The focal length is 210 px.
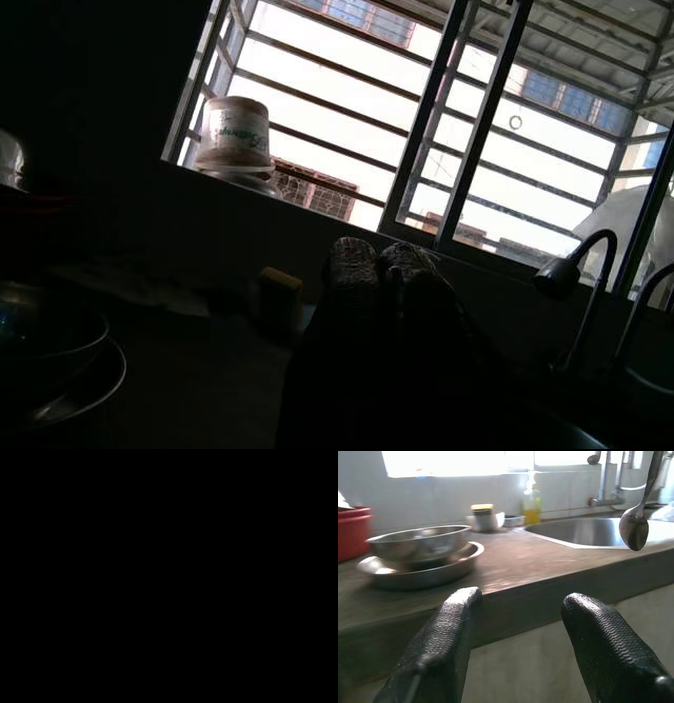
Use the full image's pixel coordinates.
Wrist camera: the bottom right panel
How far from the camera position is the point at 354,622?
0.703 feet

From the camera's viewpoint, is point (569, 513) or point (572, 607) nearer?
point (572, 607)

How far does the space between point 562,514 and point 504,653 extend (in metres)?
0.771

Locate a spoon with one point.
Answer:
(636,524)

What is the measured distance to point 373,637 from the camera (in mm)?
209

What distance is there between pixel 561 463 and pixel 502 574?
0.839 meters

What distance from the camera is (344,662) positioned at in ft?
0.669

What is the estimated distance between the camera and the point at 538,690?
369mm

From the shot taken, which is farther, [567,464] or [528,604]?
[567,464]

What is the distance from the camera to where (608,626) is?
69 mm

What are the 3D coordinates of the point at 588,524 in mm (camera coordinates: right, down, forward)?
(337, -213, 885)

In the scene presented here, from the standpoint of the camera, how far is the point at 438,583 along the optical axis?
0.888 ft

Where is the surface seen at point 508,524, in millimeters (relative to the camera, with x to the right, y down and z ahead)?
(2, -180, 758)

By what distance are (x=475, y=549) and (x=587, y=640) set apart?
298 mm

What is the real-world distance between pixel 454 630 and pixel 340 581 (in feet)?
1.183

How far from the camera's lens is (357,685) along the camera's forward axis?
8.49 inches

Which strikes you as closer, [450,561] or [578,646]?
[578,646]

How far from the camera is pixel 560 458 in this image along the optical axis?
95.2 centimetres
